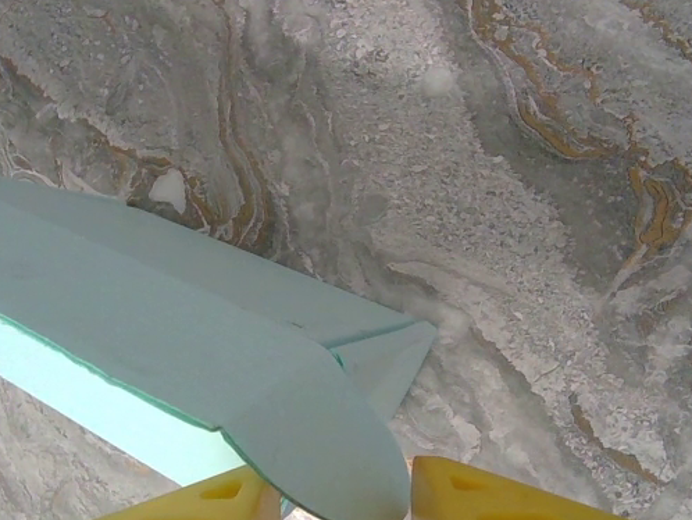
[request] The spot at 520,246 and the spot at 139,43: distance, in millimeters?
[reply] Roughly 202mm
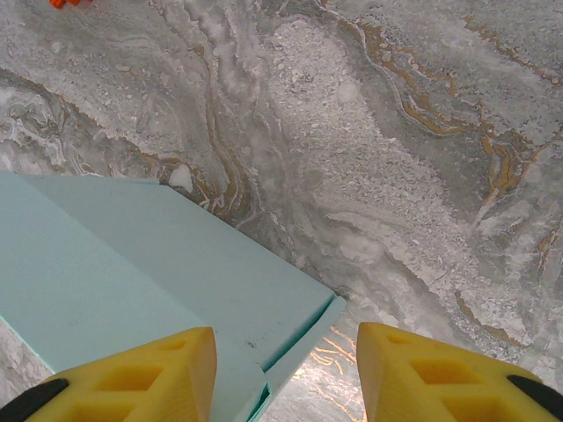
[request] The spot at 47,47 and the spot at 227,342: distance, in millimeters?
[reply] Roughly 322mm
